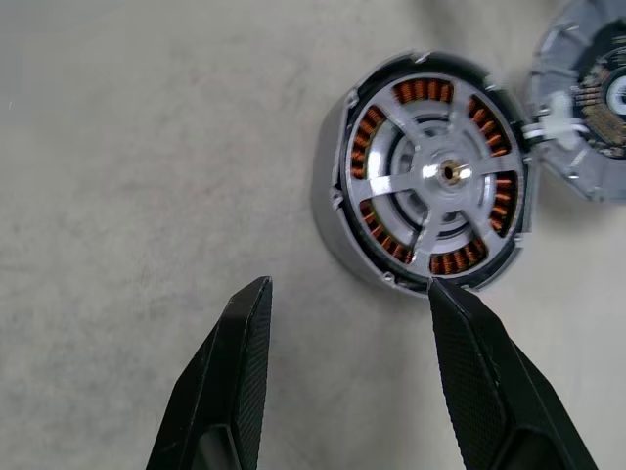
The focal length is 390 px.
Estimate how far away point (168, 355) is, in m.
0.11
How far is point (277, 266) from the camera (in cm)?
12.5
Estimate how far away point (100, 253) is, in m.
0.11
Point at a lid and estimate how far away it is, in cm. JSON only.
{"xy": [577, 95], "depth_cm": 14.3}
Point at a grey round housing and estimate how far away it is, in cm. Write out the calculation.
Pixel: (423, 180)
Edges: (411, 293), (437, 53)
Size in the image = √((437 − 411)² + (293 − 53)²) = 241 px
Real size ≈ 8.4 cm
Distance = focal length × real size / size in the image = 390 × 8.4 / 241 = 13.6 cm
